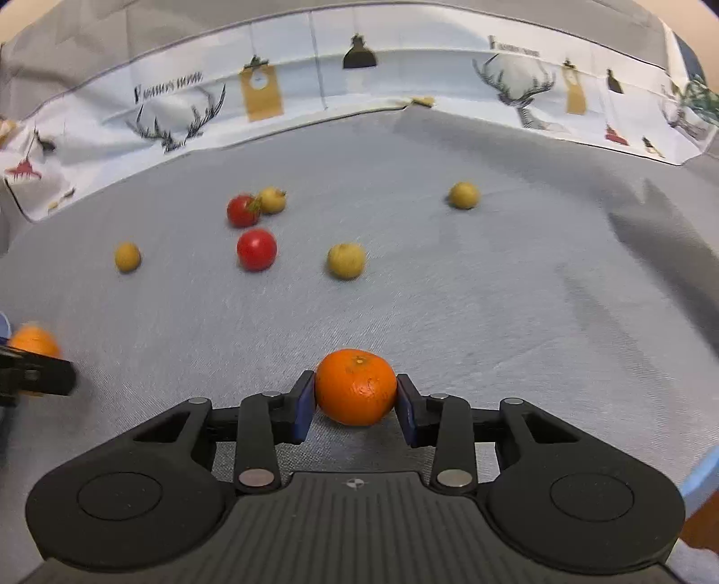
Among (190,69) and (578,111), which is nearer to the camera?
(190,69)

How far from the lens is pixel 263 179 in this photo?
34.6 cm

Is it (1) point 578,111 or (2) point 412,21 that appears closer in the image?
(2) point 412,21

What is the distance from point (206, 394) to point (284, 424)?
106mm

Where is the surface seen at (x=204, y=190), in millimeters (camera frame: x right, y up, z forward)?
(-175, 127, 342)

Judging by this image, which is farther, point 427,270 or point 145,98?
point 145,98

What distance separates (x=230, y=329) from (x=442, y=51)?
21.62 inches

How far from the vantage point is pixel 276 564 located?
36mm

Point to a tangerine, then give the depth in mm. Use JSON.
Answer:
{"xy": [355, 386], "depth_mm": 124}

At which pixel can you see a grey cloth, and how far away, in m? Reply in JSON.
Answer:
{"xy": [494, 292], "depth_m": 0.221}

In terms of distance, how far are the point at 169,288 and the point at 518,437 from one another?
0.25m

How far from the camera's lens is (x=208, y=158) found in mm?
397

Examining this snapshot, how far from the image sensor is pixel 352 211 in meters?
0.29

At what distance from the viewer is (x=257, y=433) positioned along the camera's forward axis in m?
0.07

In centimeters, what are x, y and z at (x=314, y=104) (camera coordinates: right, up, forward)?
(-7.1, 32.6, 48.8)

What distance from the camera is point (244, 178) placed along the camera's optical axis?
350 millimetres

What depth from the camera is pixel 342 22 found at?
40.1cm

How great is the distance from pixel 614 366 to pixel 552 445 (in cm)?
16.4

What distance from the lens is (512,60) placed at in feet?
1.48
